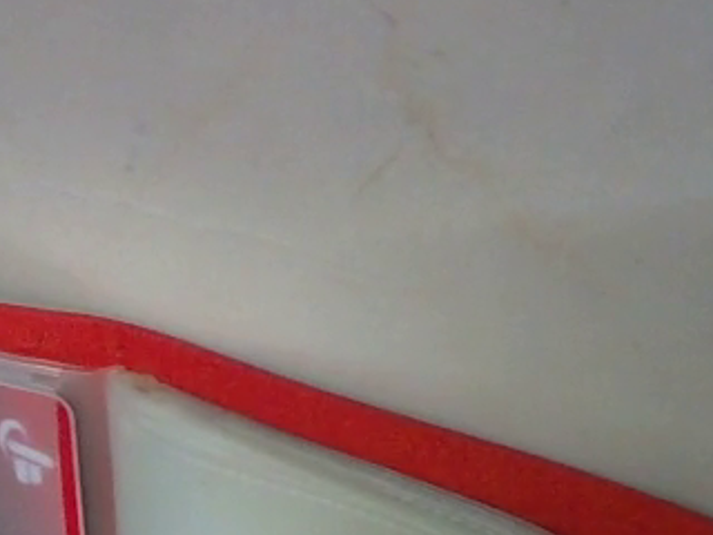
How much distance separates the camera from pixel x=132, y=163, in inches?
4.3in.
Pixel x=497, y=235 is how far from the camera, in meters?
0.089m.
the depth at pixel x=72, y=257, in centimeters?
12.1cm.
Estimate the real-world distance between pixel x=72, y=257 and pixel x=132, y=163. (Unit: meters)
0.019m.
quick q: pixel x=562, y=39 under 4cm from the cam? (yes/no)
No.
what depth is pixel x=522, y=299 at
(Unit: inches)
3.5in.
